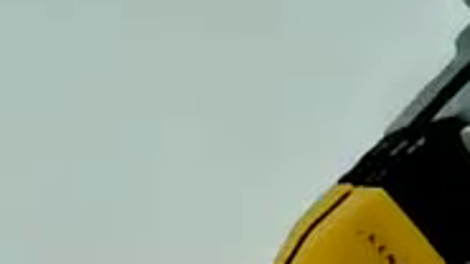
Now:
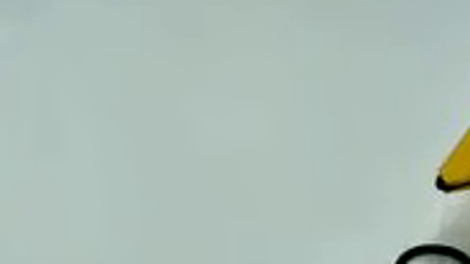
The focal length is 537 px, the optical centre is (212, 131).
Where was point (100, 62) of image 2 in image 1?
[38, 0]
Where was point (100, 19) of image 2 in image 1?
out of view
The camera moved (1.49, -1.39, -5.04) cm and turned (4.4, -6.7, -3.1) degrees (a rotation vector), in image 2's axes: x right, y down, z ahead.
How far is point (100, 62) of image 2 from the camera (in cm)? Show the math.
In image 1: (38, 0)
Lens distortion: too large to triangulate
Depth ≈ 42.7 cm
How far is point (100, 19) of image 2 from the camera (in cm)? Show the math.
In image 1: out of view, so can't triangulate
Depth ≈ 50.5 cm
